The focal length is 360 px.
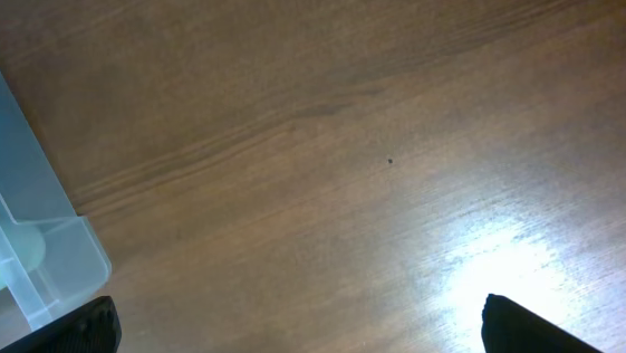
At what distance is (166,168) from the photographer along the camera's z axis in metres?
0.365

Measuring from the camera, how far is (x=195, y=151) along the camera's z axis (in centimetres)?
36.6

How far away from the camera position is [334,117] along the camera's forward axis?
37.1 centimetres

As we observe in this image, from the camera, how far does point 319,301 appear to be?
0.381 m

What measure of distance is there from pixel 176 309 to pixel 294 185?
18.2cm

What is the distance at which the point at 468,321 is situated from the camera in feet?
1.280

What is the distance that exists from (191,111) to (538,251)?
389 millimetres

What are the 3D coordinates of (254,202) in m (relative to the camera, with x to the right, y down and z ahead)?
(-0.060, 0.027, 0.372)

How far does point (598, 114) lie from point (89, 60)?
521 mm

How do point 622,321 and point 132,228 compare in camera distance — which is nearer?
point 132,228

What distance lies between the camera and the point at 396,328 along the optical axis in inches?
15.22

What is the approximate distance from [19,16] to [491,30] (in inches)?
18.74

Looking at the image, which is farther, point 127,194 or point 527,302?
point 527,302

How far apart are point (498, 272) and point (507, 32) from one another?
245mm

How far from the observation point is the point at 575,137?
0.385m

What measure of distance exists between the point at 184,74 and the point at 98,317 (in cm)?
32.0

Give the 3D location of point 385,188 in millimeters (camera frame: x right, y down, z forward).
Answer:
(74, 12, 378)

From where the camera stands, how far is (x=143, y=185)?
365 millimetres

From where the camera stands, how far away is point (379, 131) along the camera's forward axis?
14.75 inches

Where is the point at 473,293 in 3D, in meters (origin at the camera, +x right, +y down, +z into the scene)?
(0.169, 0.124, 0.389)
